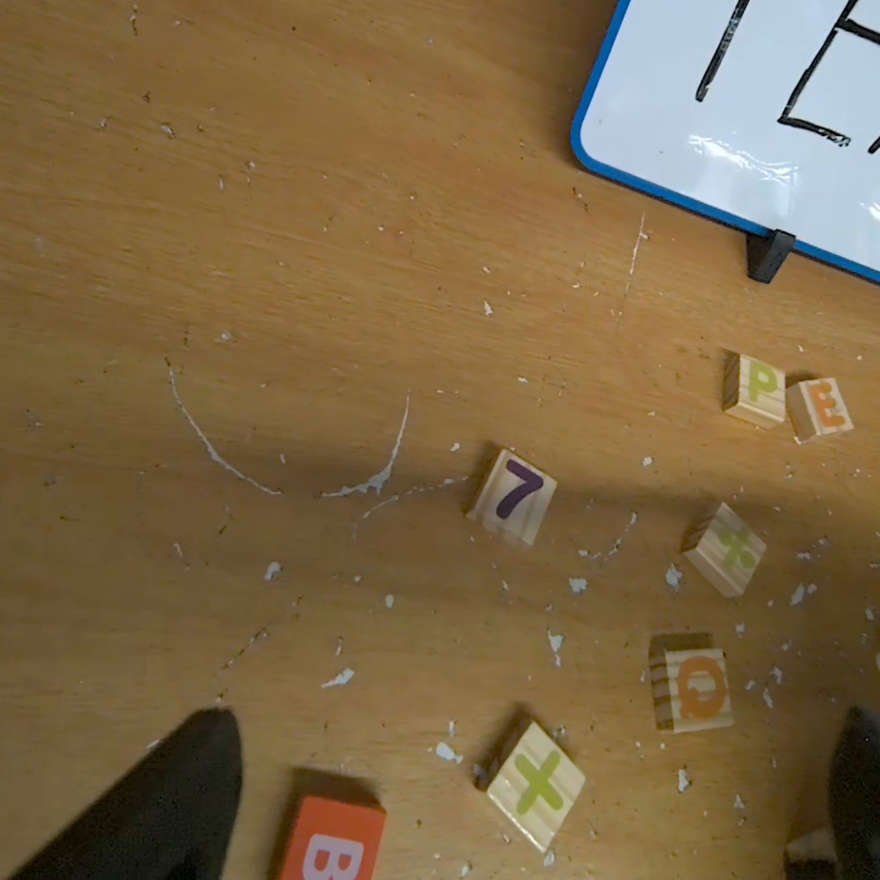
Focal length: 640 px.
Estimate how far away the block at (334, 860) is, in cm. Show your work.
Real size ~ 2.9 cm
Edges: (288, 850), (374, 869)
Apparent size = sqrt((374 - 288)**2 + (869 - 850)**2) = 88 px
Distance from the camera = focal length * real size / apparent size = 640 * 2.9 / 88 = 21.1 cm
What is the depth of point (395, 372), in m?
0.290
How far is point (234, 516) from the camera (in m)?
0.246
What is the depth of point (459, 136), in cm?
35.3
